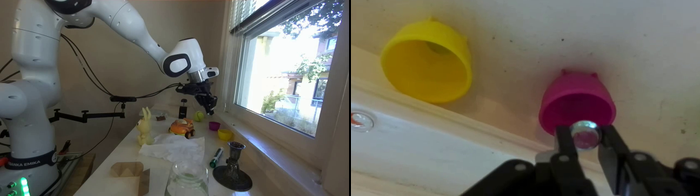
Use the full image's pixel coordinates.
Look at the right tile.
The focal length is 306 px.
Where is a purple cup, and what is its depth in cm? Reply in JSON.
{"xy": [577, 101], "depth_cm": 25.9}
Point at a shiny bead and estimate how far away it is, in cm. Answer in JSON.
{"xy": [586, 135], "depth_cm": 17.1}
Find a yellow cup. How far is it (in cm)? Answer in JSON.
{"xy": [426, 63], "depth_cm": 22.4}
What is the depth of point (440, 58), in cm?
22.7
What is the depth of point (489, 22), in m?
0.216
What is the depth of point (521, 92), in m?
0.265
